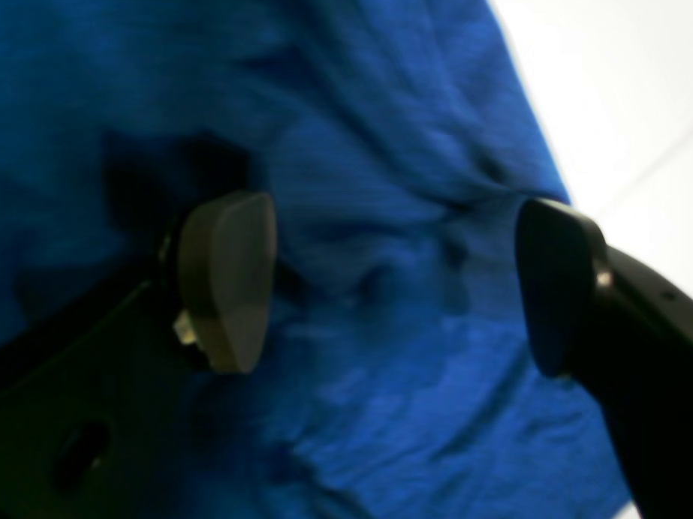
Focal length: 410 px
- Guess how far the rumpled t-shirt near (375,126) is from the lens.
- About 5.3in
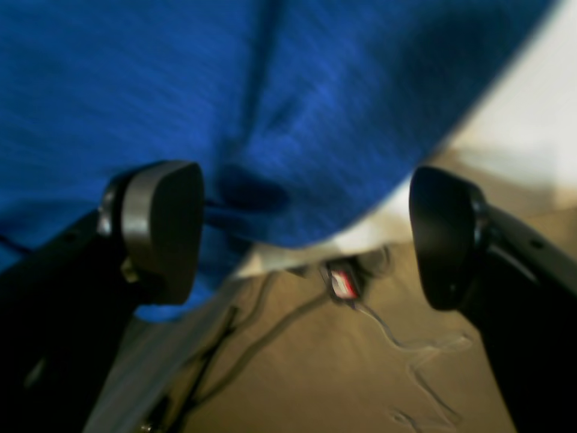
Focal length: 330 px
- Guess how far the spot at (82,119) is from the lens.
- About 6.7in
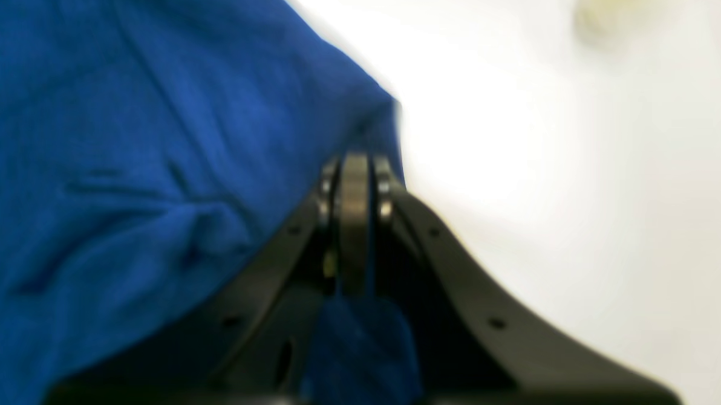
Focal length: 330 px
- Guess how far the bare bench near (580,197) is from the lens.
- About 7.7in
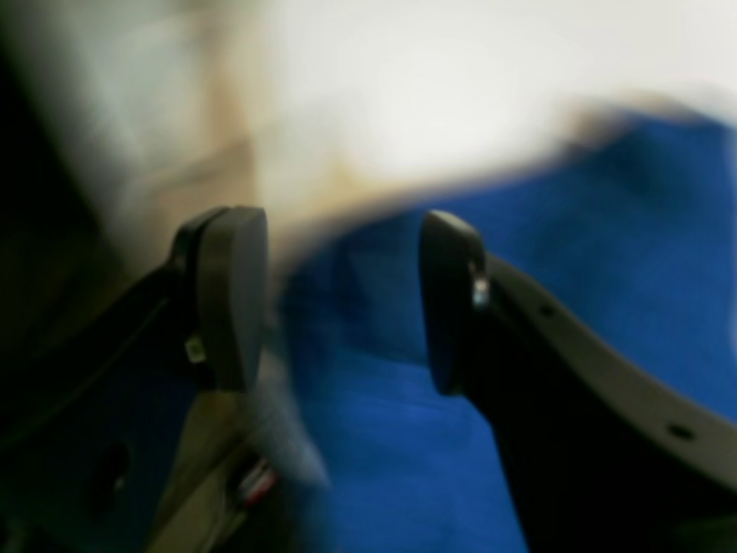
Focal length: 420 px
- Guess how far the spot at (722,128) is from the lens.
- About 8.4in
